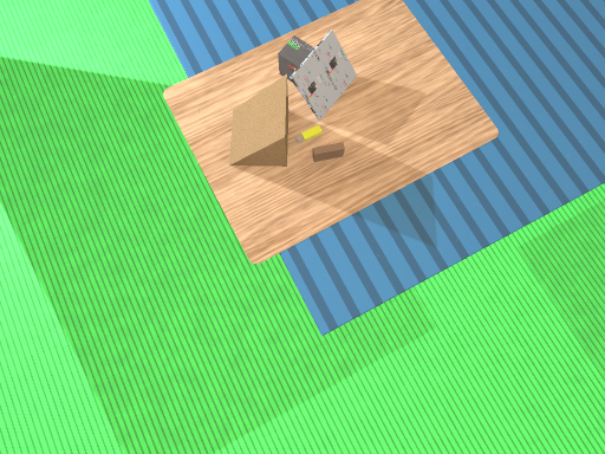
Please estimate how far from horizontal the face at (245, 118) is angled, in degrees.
47°
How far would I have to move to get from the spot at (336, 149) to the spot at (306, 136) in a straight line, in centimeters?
7.4 cm
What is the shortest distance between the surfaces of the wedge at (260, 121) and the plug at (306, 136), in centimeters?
1.5 cm
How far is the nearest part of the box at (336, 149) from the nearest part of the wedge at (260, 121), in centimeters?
5.1 cm
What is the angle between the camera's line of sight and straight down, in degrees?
16°
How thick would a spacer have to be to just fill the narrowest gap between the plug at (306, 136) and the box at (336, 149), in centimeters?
3.4 cm
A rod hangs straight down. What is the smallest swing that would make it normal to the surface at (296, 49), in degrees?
0°
